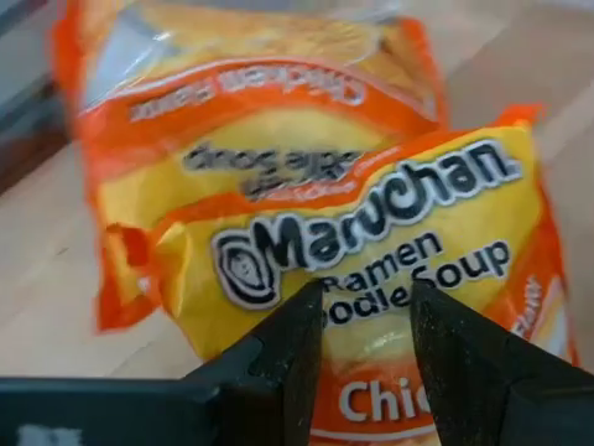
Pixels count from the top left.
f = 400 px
I need the depth offset of the surface at (241,185) relative to the surface at (453,351), please. Use inches.

With the surface at (453,351) set to zero depth, the surface at (241,185) sits at 1.4 inches.

Please compare the surface at (348,164) and the surface at (305,307) and say which is nearer to the camera.

Of the surface at (348,164) and the surface at (305,307), the one in front from the camera's view is the surface at (305,307).

How far does the camera sit from the surface at (185,200)? Use inches.

From the viewpoint of this photo, the surface at (185,200) is 4.4 inches away.

Camera distance of the surface at (271,209)? Use inches.

The image puts the surface at (271,209) at a depth of 4.1 inches.

Please tell me the depth of the surface at (406,268) as seen from the camera. Use inches.

The camera sees the surface at (406,268) at a depth of 4.0 inches.

